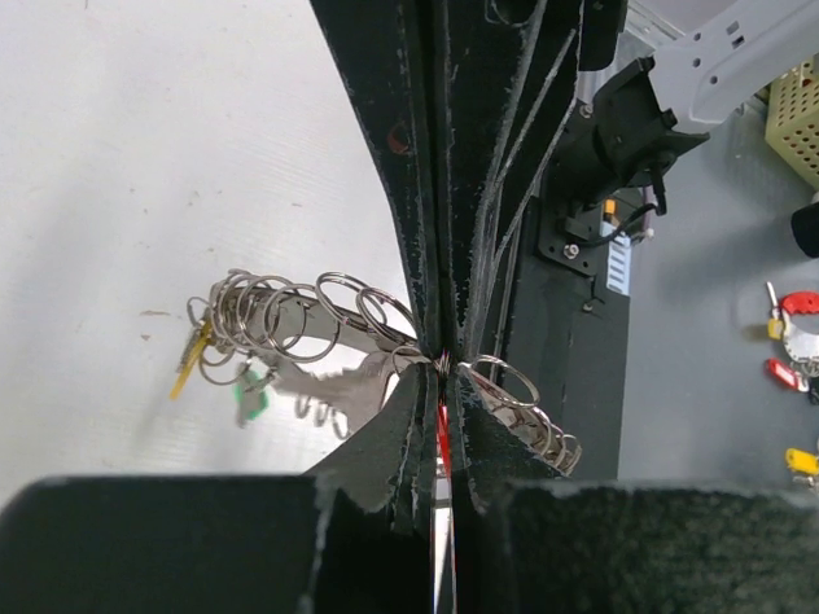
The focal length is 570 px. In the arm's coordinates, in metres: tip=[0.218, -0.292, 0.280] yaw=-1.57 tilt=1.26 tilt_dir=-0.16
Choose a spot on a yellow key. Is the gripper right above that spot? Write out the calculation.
Yellow key: pixel (200, 349)
Where the gripper would land: (267, 455)
Offset right in the picture: about -0.052 m
Offset up in the picture: about 0.061 m
Picture right, in the arm's axes = (cos(yaw), sin(yaw)) = (cos(-1.57), sin(-1.57)) = (0.001, -1.000)
Picture up, in the arm's axes = (-sin(yaw), cos(yaw)) = (1.000, 0.001)
Move = offset right * picture right + offset up * picture up = -0.052 * (0.001, -1.000) + 0.061 * (1.000, 0.001) = (0.061, 0.052) m
Target = tip + move = (0.218, -0.292) + (0.061, 0.052) = (0.279, -0.240) m
Distance to move = sqrt(0.061^2 + 0.052^2) = 0.080 m
Lined up (within 0.02 m)? 0.080 >= 0.02, so no
